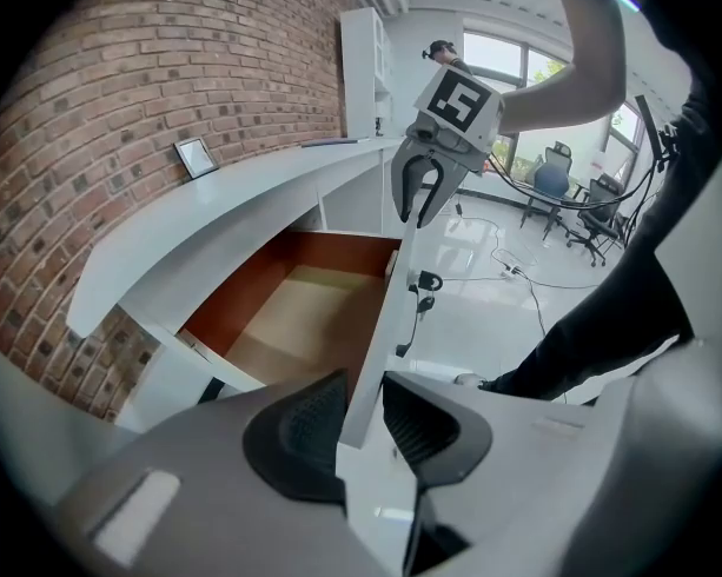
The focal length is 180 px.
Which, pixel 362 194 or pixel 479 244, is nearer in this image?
pixel 362 194

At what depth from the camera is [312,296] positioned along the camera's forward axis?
12.00 inches

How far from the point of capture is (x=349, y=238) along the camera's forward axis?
0.311 m

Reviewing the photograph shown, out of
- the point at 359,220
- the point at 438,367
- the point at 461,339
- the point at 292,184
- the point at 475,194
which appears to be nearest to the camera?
the point at 292,184

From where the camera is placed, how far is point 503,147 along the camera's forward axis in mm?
1608

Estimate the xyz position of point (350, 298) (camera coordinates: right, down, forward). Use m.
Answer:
(-0.018, 0.017, 0.297)

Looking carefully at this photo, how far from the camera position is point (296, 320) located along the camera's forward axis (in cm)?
26.5

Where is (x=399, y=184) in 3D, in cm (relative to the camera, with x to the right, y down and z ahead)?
(5.4, -14.5, 22.1)

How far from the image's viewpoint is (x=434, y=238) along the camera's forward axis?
4.408 feet

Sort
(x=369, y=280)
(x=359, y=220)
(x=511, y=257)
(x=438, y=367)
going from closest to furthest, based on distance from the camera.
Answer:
(x=369, y=280), (x=438, y=367), (x=359, y=220), (x=511, y=257)

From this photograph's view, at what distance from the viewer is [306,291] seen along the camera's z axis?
0.316m

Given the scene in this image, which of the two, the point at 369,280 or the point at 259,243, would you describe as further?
the point at 369,280

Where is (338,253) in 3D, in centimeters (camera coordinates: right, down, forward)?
(-4.5, -7.0, 35.1)

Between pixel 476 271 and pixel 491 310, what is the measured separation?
326 millimetres

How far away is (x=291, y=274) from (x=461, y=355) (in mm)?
733

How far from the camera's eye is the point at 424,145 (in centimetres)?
18.2

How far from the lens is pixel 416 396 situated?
0.224 ft

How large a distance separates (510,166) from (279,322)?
3.199 metres

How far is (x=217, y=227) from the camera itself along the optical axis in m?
0.145

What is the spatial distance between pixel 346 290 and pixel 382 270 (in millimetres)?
78

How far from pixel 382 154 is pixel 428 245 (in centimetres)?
82.9

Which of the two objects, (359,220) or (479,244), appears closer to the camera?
(359,220)

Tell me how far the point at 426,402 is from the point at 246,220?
0.232 meters
